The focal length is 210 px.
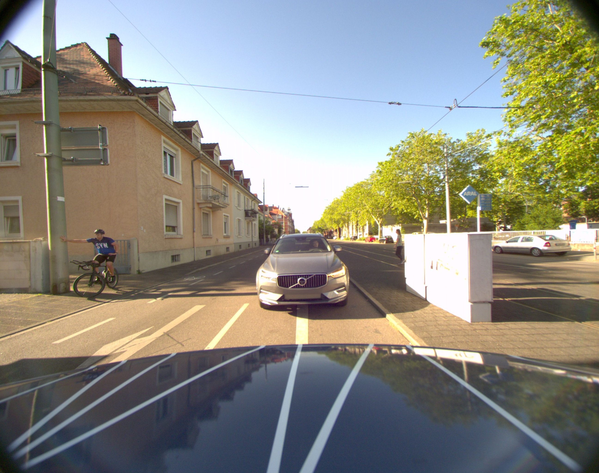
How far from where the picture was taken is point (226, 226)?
20772mm

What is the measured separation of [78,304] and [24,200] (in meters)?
7.83

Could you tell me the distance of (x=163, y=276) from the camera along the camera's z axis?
9530 millimetres

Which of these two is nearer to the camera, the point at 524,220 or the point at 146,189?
the point at 146,189

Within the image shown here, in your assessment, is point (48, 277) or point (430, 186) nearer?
point (48, 277)

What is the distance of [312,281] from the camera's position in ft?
12.3

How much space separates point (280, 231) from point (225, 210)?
5066cm

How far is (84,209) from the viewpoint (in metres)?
9.23

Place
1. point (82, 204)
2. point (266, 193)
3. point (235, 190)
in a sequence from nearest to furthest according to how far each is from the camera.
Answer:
1. point (82, 204)
2. point (235, 190)
3. point (266, 193)

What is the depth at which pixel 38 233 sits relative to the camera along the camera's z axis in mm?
9277

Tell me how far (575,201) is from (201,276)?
58.8 metres

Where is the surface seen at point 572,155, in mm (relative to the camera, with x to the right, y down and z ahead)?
(14983, -4601, 11590)

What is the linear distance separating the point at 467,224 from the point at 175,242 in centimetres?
4891

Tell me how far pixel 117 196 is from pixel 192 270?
14.9 ft

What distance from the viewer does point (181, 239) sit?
12471 mm

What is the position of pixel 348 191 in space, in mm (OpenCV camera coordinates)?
(13310, -13301, 58579)

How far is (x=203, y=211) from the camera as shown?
15.9 m

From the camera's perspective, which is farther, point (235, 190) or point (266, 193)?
point (266, 193)

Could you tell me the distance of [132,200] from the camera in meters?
9.19

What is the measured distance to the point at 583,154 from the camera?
37.8ft

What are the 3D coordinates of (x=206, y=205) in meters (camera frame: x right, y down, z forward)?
(-6.60, -2.35, 14.80)

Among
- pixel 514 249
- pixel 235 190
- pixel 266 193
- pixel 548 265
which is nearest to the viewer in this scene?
pixel 548 265

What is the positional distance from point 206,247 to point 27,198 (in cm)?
859
